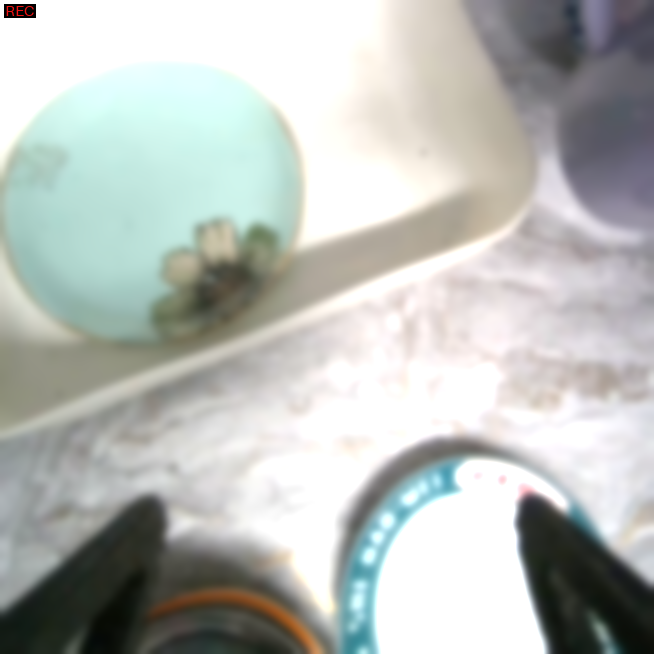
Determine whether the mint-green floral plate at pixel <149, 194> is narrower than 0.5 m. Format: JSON {"estimate": true}
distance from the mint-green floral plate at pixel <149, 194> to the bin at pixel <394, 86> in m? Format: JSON {"estimate_m": 0.209}
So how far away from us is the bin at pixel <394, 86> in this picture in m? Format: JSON {"estimate_m": 0.305}
